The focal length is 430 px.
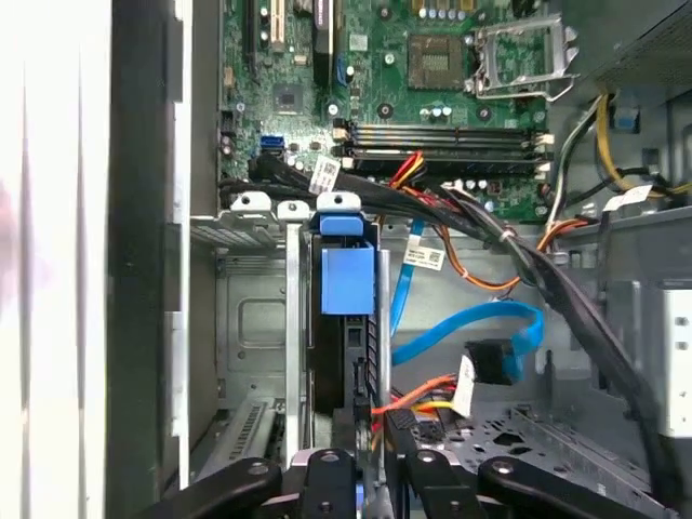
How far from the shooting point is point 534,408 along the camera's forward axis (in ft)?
1.084

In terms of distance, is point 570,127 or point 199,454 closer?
point 199,454

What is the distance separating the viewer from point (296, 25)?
314 mm

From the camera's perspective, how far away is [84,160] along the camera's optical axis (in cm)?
31.9

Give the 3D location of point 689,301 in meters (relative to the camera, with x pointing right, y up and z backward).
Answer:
(0.143, -0.015, -0.176)

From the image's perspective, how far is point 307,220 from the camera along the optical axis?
17.0cm

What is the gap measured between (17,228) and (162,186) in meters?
0.243

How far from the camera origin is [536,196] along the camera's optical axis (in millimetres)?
324

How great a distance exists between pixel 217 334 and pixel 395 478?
22.4 cm

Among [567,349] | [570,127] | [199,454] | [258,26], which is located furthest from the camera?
[570,127]

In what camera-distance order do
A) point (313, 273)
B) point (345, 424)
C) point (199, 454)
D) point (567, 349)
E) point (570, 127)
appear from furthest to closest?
1. point (570, 127)
2. point (567, 349)
3. point (199, 454)
4. point (313, 273)
5. point (345, 424)

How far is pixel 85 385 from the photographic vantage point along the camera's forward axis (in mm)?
315

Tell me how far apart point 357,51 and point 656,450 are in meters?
0.305

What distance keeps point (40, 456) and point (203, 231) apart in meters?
0.239

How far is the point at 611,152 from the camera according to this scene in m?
0.339

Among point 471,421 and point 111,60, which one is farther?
point 471,421

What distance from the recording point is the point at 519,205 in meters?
0.323

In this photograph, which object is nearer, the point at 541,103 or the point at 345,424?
the point at 345,424

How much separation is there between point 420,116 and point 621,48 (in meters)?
0.130

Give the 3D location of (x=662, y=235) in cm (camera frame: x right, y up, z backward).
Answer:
(16.3, 1.5, -21.7)

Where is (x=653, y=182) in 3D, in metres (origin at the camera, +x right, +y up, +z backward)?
(0.248, 0.065, -0.339)

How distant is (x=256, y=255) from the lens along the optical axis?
1.049ft

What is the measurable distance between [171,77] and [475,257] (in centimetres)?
24.8
